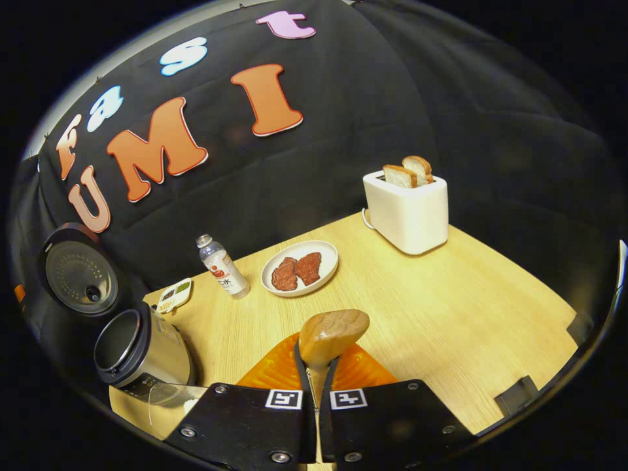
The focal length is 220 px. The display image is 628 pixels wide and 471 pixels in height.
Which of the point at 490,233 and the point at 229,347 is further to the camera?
the point at 490,233

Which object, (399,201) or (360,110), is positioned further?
(360,110)

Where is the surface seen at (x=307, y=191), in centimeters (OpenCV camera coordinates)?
(-2.1, -15.5, 64.7)

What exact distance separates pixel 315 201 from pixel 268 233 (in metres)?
0.198

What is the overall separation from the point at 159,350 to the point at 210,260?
10.00 inches

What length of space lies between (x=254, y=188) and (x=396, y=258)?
46.3 centimetres

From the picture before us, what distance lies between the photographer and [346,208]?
693 mm

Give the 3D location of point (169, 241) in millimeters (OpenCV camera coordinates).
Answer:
(-532, 23, 640)

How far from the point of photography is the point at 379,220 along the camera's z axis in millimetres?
483

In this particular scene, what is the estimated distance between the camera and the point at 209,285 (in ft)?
1.977

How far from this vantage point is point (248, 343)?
341 mm

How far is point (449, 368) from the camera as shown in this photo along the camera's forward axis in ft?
0.570

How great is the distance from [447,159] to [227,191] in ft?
2.502

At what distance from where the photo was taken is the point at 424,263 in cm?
37.4

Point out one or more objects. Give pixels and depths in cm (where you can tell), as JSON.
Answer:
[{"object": "wooden spoon", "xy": [330, 333], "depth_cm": 9.3}, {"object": "table", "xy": [482, 314], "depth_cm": 21.9}, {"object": "small bottle", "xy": [224, 267], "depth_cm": 44.4}, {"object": "clear container", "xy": [168, 398]}, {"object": "white toaster", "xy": [407, 209], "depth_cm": 34.7}, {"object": "rice cooker", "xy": [139, 353]}]

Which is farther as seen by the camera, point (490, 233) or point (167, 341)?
point (490, 233)

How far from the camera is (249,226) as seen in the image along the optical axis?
2.202 feet

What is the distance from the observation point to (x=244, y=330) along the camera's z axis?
37.9 centimetres
